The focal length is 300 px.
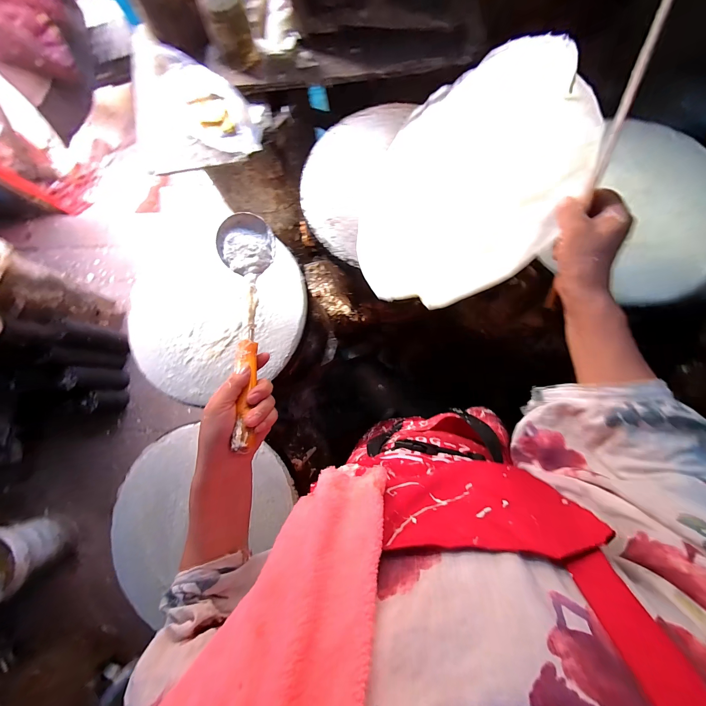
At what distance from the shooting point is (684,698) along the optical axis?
5.11 inches

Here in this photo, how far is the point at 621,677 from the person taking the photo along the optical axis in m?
0.140

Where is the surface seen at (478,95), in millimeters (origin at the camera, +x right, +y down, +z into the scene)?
(188, -385, 444)

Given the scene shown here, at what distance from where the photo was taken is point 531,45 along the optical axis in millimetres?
382

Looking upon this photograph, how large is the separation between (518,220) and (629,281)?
0.337 meters

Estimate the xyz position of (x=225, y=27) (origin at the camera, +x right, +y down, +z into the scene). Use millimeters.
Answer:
(-255, -653, 596)

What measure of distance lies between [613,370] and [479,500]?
0.670ft

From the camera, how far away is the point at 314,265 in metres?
0.999

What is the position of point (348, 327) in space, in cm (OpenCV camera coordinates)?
(-2.1, -11.2, 132.1)

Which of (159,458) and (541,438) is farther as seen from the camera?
(159,458)

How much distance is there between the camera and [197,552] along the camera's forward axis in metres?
0.330

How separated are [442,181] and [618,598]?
0.528m

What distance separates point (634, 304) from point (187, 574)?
31.43 inches

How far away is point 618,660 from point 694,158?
0.800 metres

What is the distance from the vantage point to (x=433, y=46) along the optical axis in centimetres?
63.7

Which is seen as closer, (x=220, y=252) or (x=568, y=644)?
(x=568, y=644)

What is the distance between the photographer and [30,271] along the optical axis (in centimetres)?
120.3

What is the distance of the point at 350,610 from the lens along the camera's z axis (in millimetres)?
176

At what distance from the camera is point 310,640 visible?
0.166 m

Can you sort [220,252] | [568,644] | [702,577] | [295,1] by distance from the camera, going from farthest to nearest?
[295,1]
[220,252]
[702,577]
[568,644]

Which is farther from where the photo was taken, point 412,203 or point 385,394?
point 385,394

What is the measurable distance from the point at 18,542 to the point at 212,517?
1.756 m

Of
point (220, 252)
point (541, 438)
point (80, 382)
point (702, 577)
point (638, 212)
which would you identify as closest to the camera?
point (702, 577)
